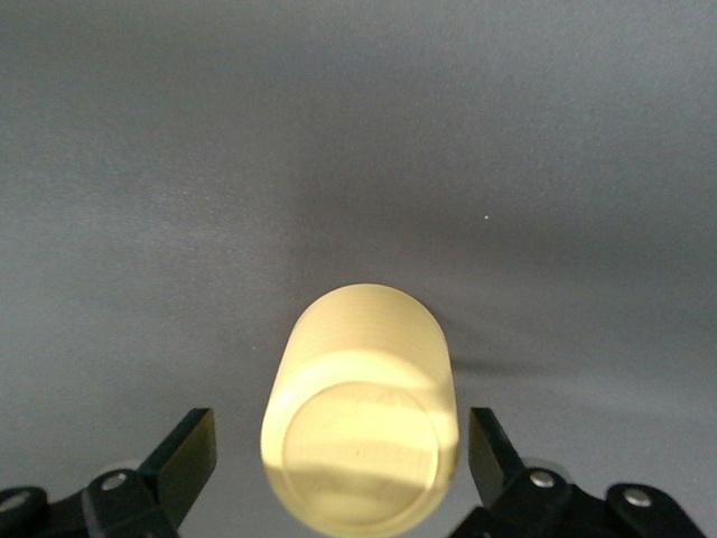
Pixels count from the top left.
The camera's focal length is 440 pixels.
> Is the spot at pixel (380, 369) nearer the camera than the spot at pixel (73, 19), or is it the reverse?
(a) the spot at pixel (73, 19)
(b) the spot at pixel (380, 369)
b
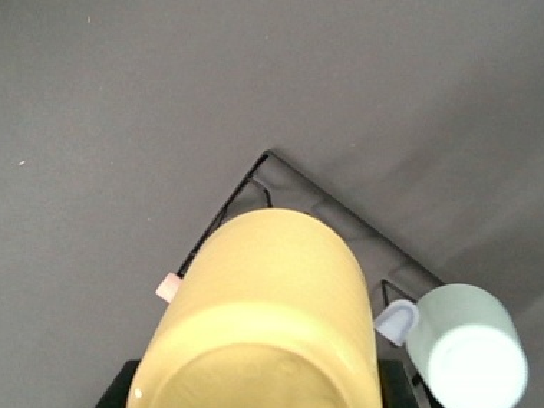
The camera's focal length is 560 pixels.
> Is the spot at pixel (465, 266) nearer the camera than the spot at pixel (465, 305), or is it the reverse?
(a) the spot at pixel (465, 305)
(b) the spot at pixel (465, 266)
a
